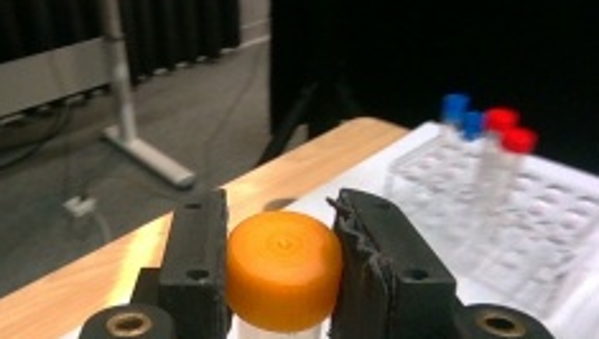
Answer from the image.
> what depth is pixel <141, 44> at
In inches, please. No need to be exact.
95 inches.
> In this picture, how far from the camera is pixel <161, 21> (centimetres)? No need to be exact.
244 centimetres.
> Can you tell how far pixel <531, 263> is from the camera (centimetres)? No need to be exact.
47 centimetres.
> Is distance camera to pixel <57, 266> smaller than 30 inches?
No.
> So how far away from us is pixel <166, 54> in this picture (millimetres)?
2531 millimetres.
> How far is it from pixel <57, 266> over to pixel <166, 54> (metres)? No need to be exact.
1.38 metres.
